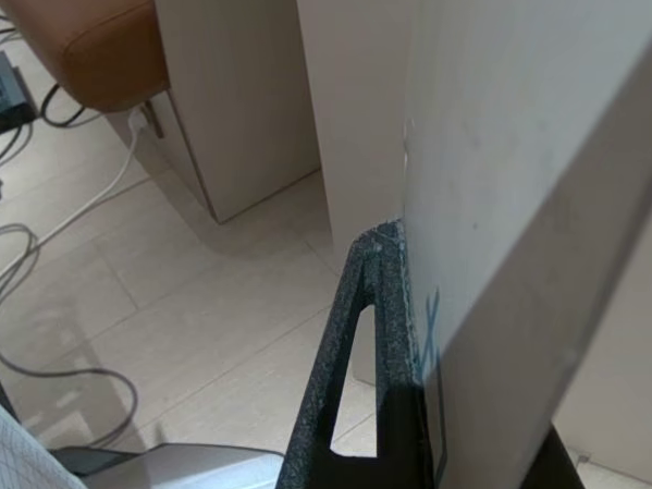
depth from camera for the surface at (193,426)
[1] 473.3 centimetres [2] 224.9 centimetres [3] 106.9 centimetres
[3] 106.9 centimetres

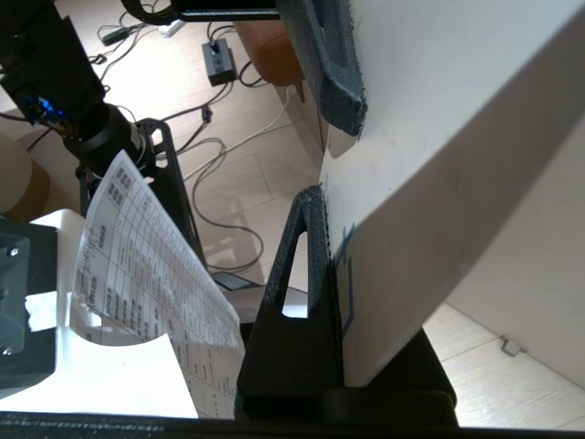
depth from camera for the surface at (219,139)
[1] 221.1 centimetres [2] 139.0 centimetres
[2] 139.0 centimetres

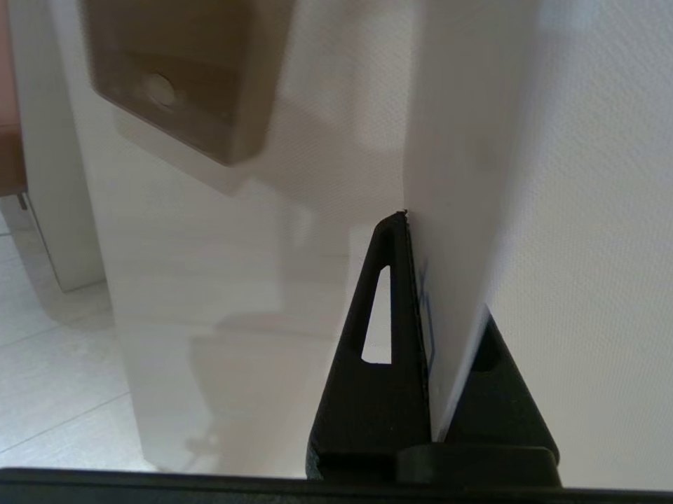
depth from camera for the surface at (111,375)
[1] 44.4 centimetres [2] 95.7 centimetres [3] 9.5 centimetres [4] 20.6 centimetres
[2] 95.7 centimetres

